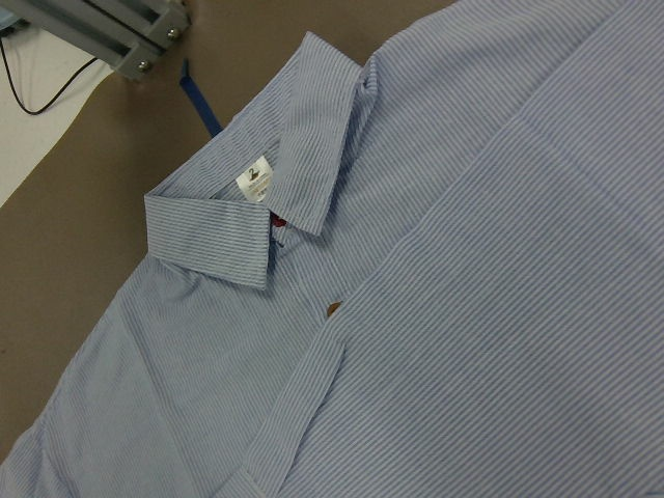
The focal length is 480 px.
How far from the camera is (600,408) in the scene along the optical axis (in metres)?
0.218

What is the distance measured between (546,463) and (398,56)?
0.746 ft

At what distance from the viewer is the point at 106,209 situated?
0.376 meters

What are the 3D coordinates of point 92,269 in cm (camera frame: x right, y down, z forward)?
(-18.8, 1.7, 37.5)

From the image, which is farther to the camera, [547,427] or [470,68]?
[470,68]

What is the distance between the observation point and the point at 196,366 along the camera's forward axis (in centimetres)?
32.0

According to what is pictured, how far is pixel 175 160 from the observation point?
35.0 cm

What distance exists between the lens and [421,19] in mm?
278

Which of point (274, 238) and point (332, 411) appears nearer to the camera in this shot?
point (332, 411)

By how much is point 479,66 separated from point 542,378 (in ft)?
0.542

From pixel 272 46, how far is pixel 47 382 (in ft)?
1.034

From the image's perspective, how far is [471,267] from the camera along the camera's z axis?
25.1 centimetres

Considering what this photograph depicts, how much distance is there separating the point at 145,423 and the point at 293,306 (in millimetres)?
143

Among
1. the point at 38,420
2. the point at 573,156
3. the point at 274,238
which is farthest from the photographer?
the point at 38,420

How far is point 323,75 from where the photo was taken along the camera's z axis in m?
0.287

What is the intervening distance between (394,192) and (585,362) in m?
0.128

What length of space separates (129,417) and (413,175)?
0.855 ft

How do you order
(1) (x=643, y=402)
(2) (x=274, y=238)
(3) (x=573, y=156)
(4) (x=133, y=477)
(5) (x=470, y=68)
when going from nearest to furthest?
(1) (x=643, y=402) < (3) (x=573, y=156) < (5) (x=470, y=68) < (2) (x=274, y=238) < (4) (x=133, y=477)

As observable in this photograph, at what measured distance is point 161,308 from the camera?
0.340m

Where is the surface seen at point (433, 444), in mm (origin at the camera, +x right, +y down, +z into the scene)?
(51, 101, 246)

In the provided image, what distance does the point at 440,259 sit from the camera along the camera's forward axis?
0.258 metres

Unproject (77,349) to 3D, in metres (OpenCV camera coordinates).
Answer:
(-0.200, 0.079, 0.374)

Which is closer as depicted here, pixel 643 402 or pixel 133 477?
pixel 643 402
